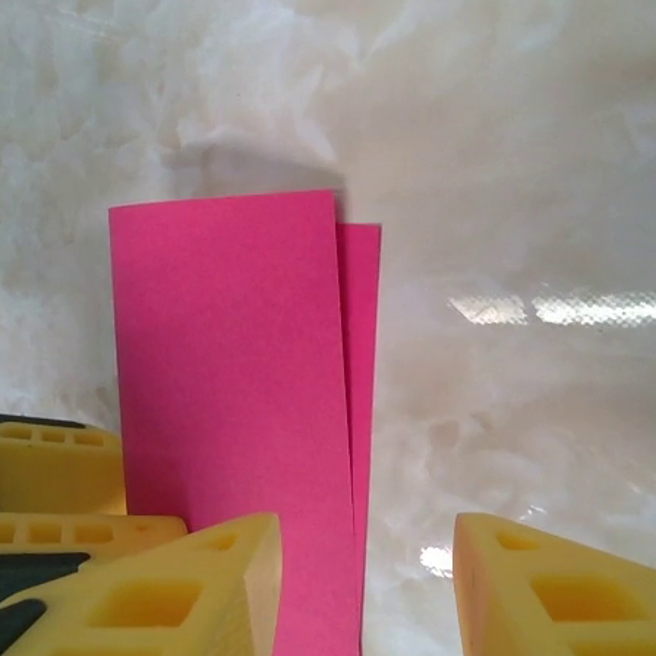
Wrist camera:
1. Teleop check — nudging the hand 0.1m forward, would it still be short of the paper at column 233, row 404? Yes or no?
no
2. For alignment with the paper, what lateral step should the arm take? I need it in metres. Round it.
left by 0.04m
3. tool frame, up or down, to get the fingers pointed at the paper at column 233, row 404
down
